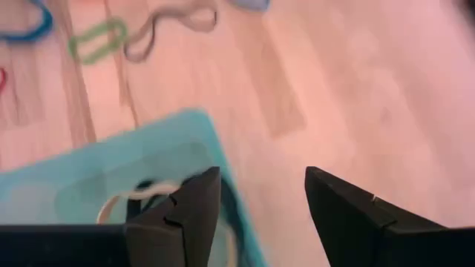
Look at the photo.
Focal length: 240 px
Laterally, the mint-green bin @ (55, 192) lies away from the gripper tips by 198 mm to the left.
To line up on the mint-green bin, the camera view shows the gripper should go down.
